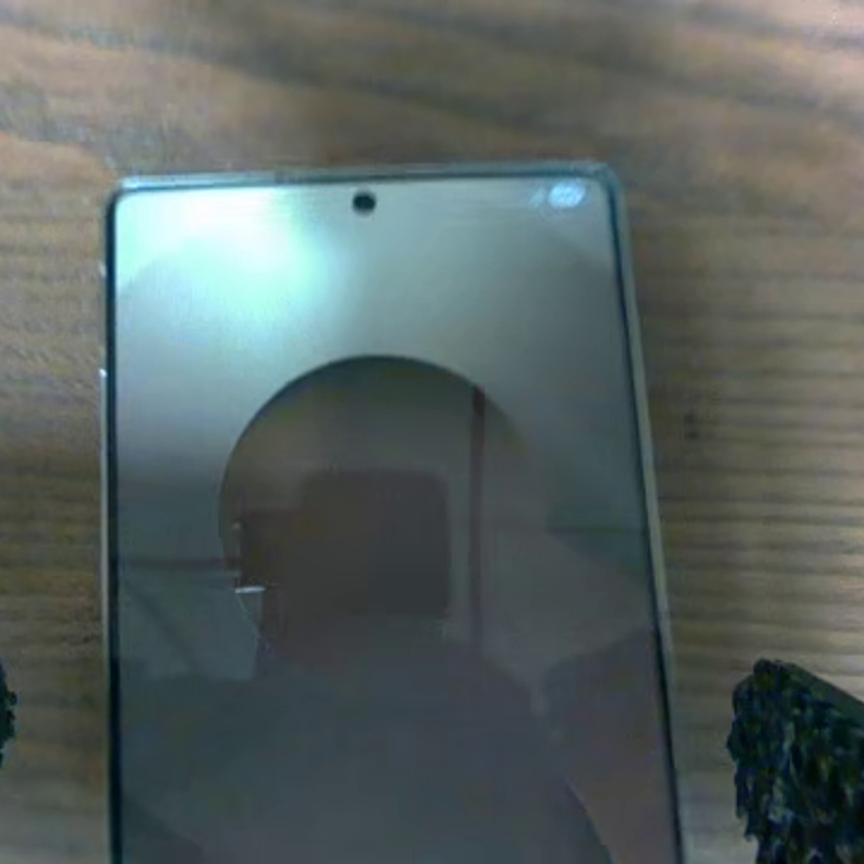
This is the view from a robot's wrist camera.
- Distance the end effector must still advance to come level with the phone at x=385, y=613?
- 0.015 m
